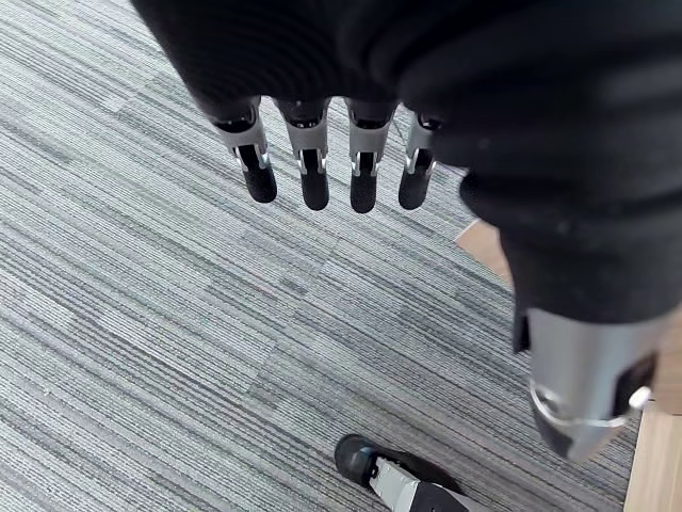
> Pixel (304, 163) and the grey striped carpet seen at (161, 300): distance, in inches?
17.4 inches
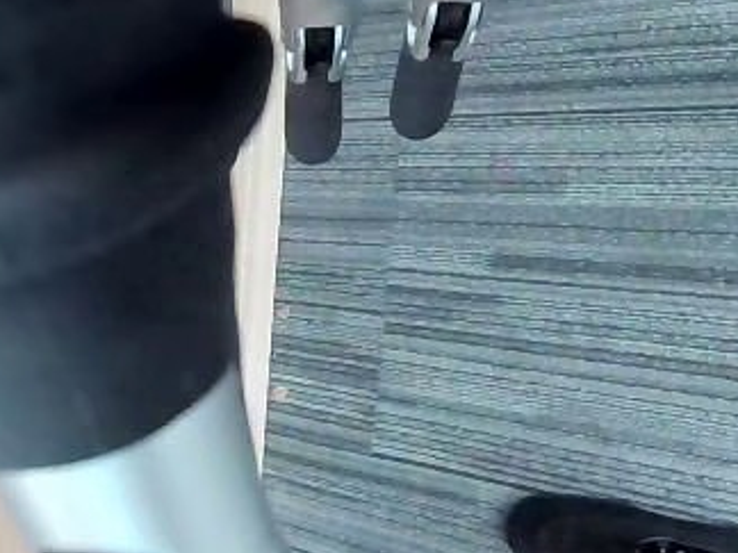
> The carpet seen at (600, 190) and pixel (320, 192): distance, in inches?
9.5 inches
